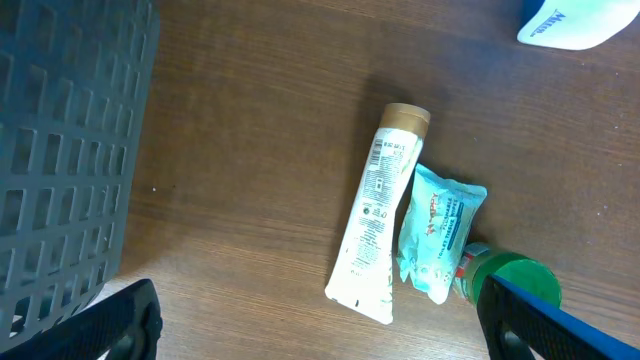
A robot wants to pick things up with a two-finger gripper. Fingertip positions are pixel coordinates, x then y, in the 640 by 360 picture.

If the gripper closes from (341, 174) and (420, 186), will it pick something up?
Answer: Yes

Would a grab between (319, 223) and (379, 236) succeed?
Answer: No

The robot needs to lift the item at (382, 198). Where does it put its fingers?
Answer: [[343, 198], [400, 215]]

